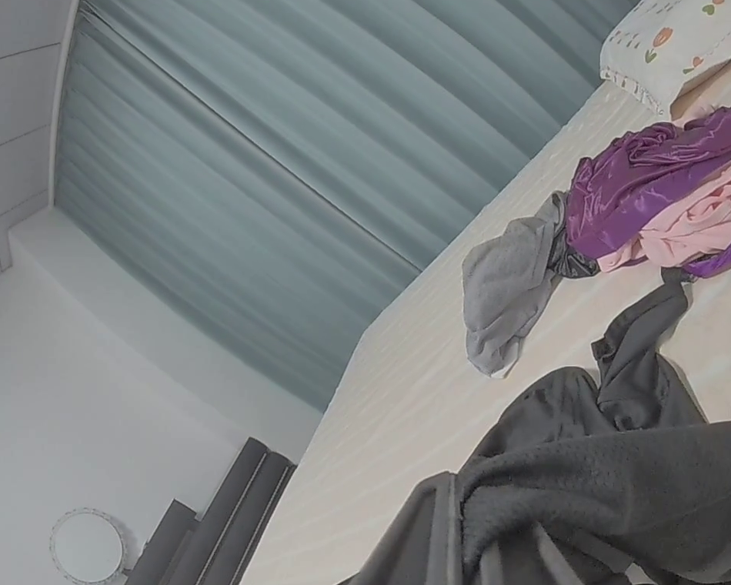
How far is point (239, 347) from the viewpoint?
3001 millimetres

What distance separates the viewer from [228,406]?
9.286ft

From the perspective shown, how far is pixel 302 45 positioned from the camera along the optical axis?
1.578 meters

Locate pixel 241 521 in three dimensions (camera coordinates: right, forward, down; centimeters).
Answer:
(-83.9, 239.3, 145.4)

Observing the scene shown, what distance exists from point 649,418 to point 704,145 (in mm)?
288

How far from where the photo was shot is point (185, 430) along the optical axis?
2.847 metres

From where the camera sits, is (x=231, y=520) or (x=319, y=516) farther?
(x=231, y=520)

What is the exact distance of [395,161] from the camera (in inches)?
68.57

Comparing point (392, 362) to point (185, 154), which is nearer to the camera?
point (392, 362)

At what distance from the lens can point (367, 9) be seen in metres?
1.403

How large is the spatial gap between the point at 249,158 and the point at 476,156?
1.150 m

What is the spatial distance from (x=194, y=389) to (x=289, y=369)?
27.36 inches

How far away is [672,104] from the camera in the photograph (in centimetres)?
49.1

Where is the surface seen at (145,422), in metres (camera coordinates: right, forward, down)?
(-1.621, 2.750, 0.932)

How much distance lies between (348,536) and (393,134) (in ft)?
4.977

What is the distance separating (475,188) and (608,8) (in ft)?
3.043

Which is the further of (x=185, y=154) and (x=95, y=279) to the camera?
(x=95, y=279)

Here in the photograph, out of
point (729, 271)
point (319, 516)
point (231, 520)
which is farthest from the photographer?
point (231, 520)

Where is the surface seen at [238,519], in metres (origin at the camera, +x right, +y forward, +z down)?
(-0.857, 2.392, 1.437)

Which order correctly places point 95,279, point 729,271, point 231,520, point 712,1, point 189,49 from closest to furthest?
point 729,271
point 712,1
point 189,49
point 231,520
point 95,279

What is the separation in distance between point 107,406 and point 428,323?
8.848ft

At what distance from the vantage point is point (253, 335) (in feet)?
9.317

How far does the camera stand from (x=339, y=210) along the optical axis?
1.994m
